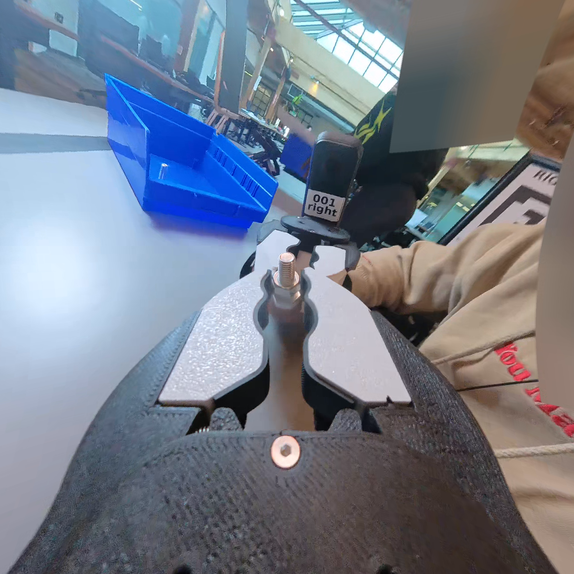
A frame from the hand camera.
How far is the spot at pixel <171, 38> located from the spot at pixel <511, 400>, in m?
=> around 6.213 m
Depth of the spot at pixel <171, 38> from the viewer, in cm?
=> around 409.9 cm
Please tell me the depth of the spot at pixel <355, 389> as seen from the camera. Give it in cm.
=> around 6.6 cm
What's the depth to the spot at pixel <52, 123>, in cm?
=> around 40.5 cm
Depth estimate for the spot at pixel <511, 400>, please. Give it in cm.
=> around 22.8 cm
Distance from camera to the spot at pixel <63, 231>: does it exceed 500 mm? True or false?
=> false
